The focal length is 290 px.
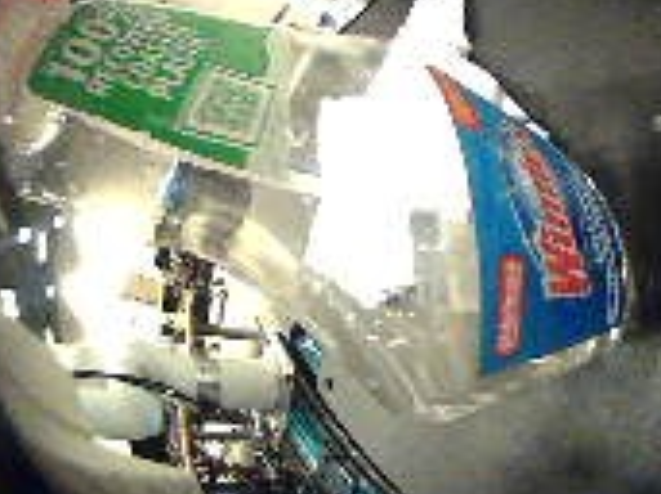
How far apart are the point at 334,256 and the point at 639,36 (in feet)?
0.77

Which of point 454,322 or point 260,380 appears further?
point 260,380

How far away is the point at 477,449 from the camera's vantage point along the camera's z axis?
0.16 m

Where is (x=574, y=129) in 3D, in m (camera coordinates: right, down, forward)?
(0.145, -0.072, 0.125)

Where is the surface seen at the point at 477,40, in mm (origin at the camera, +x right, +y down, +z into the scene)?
(129, -211, 221)

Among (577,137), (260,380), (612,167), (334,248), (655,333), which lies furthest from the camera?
(260,380)

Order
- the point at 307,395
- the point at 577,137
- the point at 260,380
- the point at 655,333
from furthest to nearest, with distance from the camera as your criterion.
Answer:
the point at 260,380
the point at 307,395
the point at 577,137
the point at 655,333

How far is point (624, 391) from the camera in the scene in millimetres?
87

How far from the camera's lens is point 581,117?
0.12m

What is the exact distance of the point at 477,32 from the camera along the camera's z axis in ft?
0.73

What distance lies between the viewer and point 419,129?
0.180 ft

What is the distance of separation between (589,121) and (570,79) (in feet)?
0.14

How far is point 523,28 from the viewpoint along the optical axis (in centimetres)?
17.1

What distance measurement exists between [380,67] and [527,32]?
232mm

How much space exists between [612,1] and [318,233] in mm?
273

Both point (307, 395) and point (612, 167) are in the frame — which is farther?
point (307, 395)

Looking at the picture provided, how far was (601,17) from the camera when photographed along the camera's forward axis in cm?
10.4

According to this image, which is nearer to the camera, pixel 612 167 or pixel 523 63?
pixel 612 167

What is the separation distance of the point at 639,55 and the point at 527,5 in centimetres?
14.5

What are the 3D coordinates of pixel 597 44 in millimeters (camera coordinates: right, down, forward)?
(172, -144, 109)

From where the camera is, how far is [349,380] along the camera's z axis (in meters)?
0.28

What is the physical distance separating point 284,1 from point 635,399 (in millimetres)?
1750

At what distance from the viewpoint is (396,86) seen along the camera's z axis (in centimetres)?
5.8
